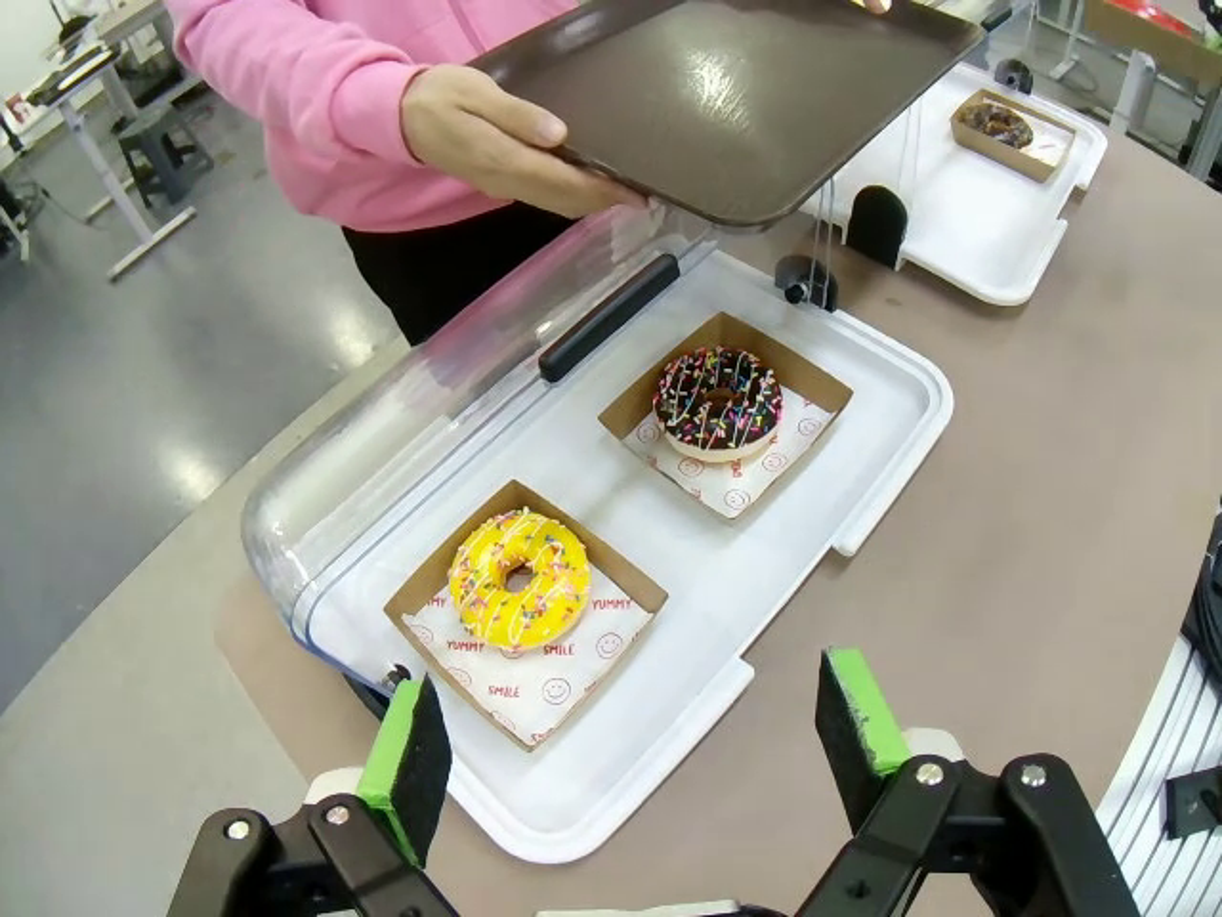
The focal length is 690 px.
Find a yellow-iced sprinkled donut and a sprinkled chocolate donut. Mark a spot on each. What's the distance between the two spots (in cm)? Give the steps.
Yellow-iced sprinkled donut: at (527, 619), depth ≈ 42.2 cm
Sprinkled chocolate donut: at (718, 396), depth ≈ 48.6 cm
Gap in the image plane ≈ 19.4 cm
Depth gap = 48.6 - 42.2 = 6.4 cm
Distance = √(gap in the image plane² + depth gap²) = √(19.4² + 6.4²) = 20.4 cm
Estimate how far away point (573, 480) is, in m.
0.506
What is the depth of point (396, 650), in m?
0.428
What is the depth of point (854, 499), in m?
0.468
